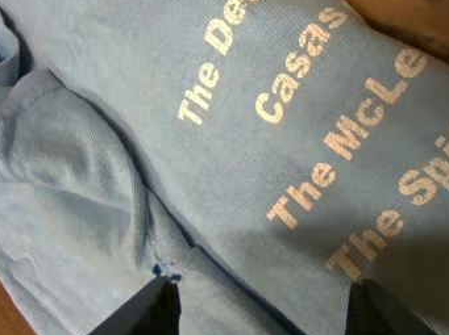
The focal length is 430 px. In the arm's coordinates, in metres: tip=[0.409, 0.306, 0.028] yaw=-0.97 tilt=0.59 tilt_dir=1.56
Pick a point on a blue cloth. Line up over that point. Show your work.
Blue cloth: at (232, 146)
Where the gripper would land: (297, 270)
Offset right in the picture ≈ -0.020 m
Offset up in the picture ≈ 0.032 m
Picture right, in the arm's axes = (cos(yaw), sin(yaw)) = (cos(-0.97), sin(-0.97)) = (0.565, -0.825)
Picture up, in the arm's axes = (-sin(yaw), cos(yaw)) = (0.825, 0.565)
Move = offset right * picture right + offset up * picture up = -0.020 * (0.565, -0.825) + 0.032 * (0.825, 0.565) = (0.015, 0.035) m
Target = tip + move = (0.409, 0.306) + (0.015, 0.035) = (0.424, 0.341) m
Length of the move = sqrt(0.015^2 + 0.035^2) = 0.038 m
Already lined up (within 0.02 m)? 0.038 >= 0.02, so no
